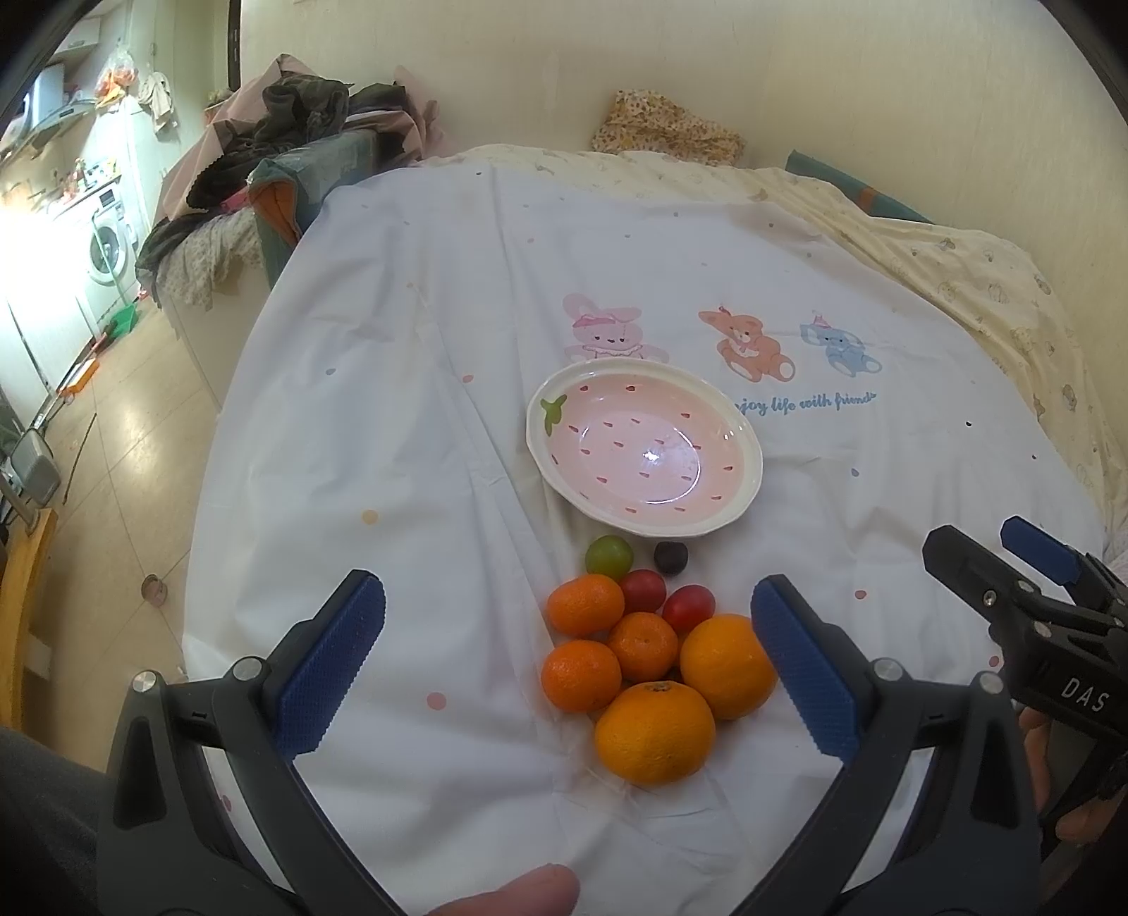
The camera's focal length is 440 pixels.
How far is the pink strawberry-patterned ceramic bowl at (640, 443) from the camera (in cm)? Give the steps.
True span ≈ 19.8 cm
Edges: (528, 407), (759, 486)
Span in the image = √((759 − 528)² + (486 − 407)²) = 244 px
Depth = focal length × true span ÷ span in the image = 440 × 19.8 ÷ 244 = 35.7 cm
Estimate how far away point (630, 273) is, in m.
0.557
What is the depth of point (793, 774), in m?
0.174
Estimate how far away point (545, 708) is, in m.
0.211
